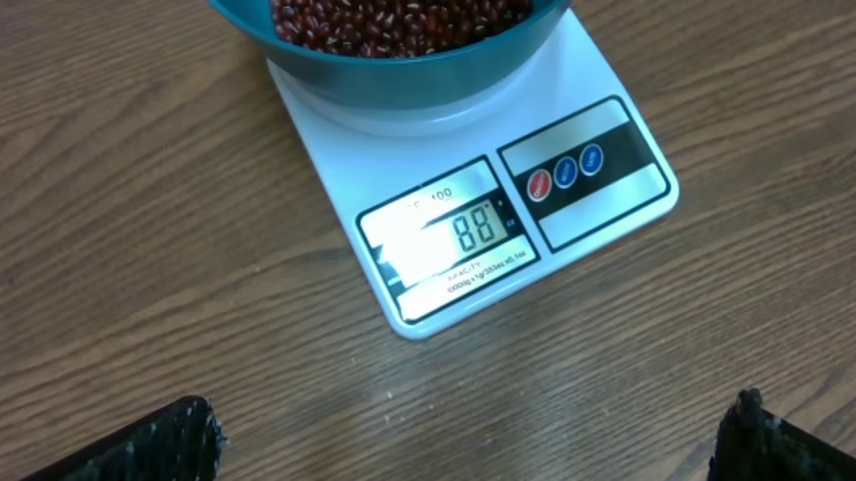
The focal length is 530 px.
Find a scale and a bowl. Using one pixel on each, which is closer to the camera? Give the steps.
Scale: at (491, 184), depth ≈ 24.7 cm
Bowl: at (429, 80), depth ≈ 18.9 cm
Depths: 18.9 < 24.7
Answer: bowl
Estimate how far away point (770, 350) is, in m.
0.247
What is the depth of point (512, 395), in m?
0.240
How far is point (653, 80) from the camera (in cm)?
28.7
